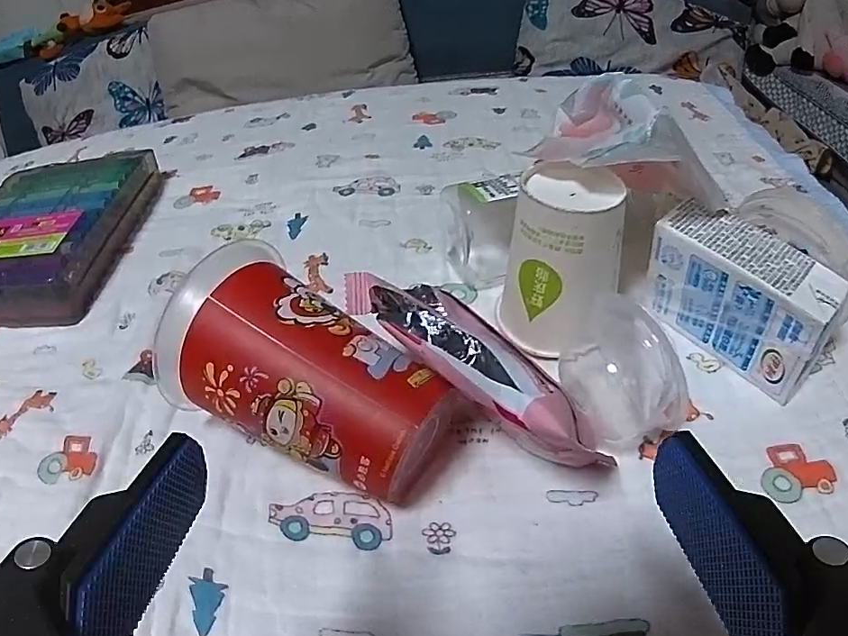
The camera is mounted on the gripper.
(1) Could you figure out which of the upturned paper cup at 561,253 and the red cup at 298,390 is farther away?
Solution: upturned paper cup
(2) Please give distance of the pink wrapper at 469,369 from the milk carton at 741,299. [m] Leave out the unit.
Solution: 0.148
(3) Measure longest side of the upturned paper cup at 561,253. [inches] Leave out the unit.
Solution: 4.0
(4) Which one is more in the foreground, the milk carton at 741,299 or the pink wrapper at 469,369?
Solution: pink wrapper
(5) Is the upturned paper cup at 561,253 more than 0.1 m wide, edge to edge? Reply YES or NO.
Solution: NO
